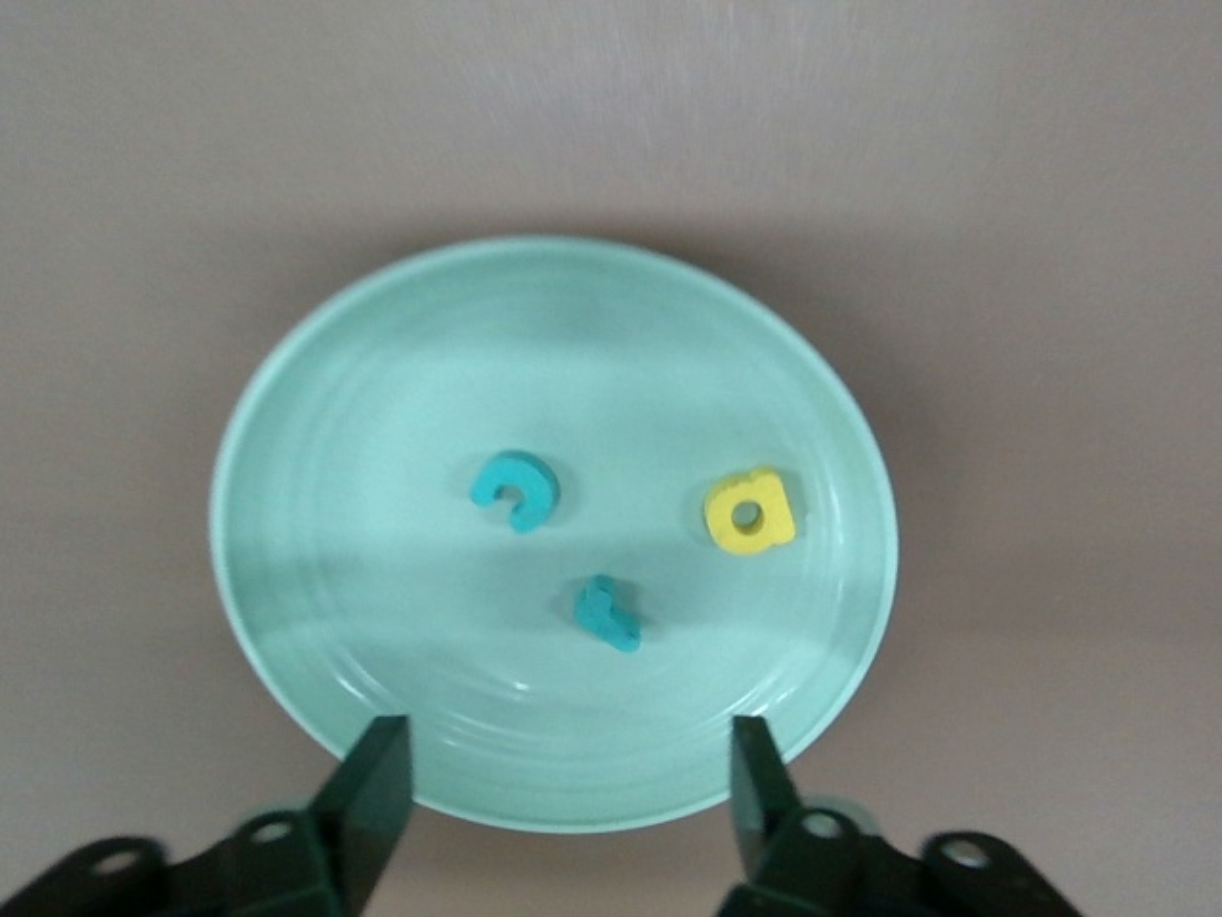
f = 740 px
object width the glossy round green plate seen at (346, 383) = 194 mm
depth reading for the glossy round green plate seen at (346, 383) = 208 mm
